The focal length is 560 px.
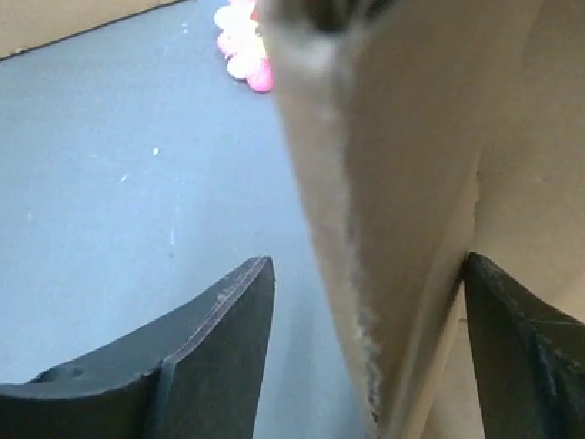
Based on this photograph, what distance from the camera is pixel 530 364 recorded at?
85mm

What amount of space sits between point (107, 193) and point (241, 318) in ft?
0.501

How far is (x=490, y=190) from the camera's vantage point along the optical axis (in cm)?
12.3

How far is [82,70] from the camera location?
0.298m

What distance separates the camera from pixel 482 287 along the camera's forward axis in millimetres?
121

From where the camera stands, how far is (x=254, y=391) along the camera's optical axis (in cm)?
13.1

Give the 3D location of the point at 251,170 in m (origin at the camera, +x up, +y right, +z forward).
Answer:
(0.021, -0.017, 0.245)

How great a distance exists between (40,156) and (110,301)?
9.0 centimetres

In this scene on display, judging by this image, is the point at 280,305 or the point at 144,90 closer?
the point at 280,305

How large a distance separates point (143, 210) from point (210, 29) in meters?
0.117

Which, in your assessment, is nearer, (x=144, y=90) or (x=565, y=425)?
(x=565, y=425)

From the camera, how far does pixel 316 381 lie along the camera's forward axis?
19.0 centimetres

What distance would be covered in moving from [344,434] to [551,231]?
0.094 meters

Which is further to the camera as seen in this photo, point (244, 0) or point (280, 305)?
point (244, 0)

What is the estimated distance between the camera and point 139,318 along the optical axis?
21.5 cm

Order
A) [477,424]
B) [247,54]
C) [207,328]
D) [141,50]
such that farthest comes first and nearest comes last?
[141,50] > [247,54] > [477,424] > [207,328]

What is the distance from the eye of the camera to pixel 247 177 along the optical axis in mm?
243

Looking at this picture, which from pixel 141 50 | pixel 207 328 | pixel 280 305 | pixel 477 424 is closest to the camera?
pixel 207 328

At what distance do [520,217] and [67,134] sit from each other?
0.219m

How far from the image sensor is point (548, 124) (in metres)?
0.104

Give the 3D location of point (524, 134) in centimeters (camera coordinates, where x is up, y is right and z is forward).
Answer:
(1.7, 4.7, 10.7)

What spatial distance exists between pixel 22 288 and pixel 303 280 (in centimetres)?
11.0

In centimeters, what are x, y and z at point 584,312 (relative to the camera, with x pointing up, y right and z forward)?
(-3.0, 9.2, 16.6)
